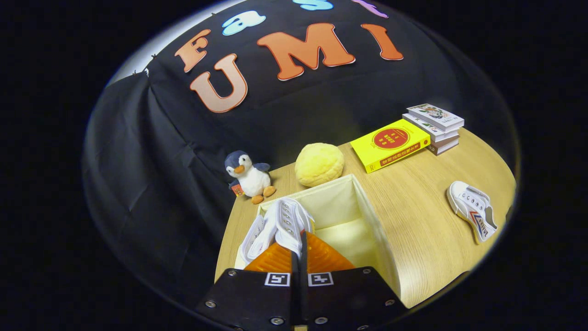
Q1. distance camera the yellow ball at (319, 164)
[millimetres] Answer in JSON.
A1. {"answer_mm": 430}

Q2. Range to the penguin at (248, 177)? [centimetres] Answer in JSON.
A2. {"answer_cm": 53.3}

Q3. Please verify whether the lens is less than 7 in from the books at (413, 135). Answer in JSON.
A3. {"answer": false}

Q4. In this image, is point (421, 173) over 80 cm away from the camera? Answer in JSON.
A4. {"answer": false}

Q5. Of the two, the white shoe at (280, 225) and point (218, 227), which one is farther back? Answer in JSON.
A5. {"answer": "point (218, 227)"}

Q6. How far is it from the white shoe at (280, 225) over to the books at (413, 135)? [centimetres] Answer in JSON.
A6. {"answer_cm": 52.2}

